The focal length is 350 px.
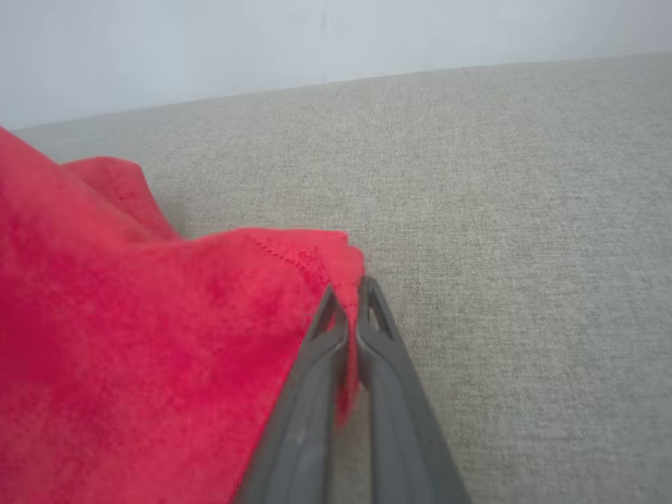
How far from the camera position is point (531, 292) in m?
0.116

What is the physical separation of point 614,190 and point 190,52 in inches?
18.12

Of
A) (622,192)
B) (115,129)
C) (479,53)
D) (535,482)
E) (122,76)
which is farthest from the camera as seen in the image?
(122,76)

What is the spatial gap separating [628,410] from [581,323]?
0.096 feet

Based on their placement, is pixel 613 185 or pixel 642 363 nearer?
pixel 642 363

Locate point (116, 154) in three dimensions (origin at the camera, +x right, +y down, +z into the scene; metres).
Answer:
(-0.154, -0.069, 0.257)

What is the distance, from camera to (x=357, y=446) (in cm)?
9.7

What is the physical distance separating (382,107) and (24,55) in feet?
1.674

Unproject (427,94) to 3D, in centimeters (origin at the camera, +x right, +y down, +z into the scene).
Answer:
(6.0, -10.3, 22.5)

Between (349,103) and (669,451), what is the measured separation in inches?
9.29

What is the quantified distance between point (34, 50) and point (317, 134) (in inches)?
18.57

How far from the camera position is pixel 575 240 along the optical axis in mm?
126

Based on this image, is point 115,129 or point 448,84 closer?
point 448,84

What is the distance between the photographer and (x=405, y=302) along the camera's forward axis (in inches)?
4.91

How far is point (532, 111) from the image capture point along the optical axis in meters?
0.187

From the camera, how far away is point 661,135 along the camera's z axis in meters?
0.155

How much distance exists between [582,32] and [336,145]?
334 mm

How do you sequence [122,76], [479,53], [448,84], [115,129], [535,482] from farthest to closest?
1. [122,76]
2. [479,53]
3. [115,129]
4. [448,84]
5. [535,482]

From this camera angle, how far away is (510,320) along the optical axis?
4.38 inches

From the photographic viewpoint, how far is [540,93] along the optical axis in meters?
0.199

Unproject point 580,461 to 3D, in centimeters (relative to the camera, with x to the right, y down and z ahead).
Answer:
(6.8, 5.8, 8.2)

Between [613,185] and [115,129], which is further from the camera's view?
[115,129]

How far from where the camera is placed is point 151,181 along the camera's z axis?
21.9 cm
